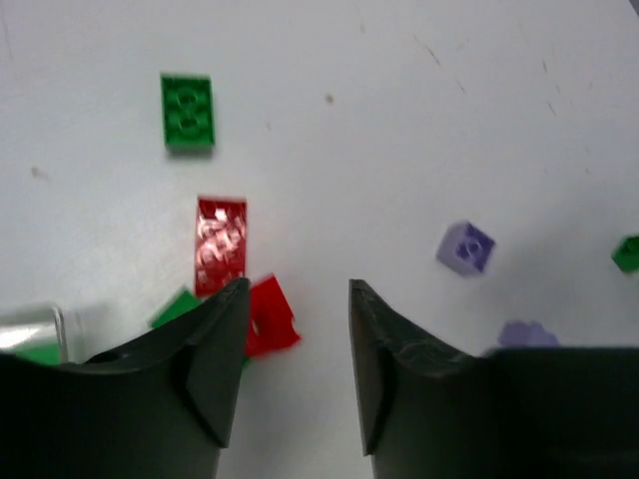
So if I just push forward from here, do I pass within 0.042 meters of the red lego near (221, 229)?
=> no
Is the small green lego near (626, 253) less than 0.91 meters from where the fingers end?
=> yes
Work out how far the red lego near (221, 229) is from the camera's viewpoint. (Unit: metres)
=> 0.251
